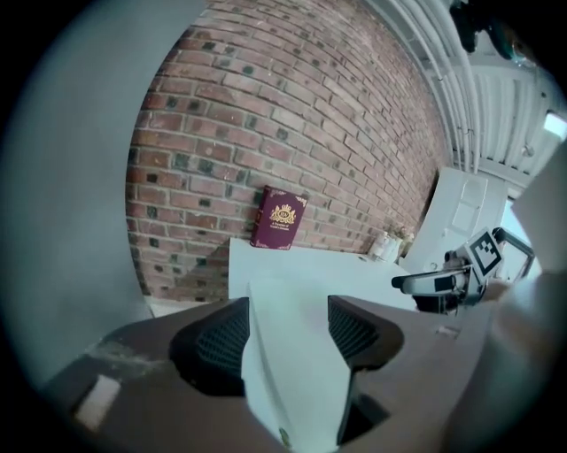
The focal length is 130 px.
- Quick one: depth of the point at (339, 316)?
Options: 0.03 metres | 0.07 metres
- 0.07 metres
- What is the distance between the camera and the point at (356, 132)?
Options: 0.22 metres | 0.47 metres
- 0.47 metres
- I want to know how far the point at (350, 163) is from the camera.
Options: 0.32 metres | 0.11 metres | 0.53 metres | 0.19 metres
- 0.53 metres
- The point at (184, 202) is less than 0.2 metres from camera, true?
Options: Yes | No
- No
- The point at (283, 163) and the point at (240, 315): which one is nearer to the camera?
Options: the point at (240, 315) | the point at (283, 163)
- the point at (240, 315)
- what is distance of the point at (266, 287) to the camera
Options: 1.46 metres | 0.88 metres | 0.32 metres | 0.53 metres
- 0.32 metres
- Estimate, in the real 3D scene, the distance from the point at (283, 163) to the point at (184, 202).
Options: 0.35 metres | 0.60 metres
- 0.35 metres
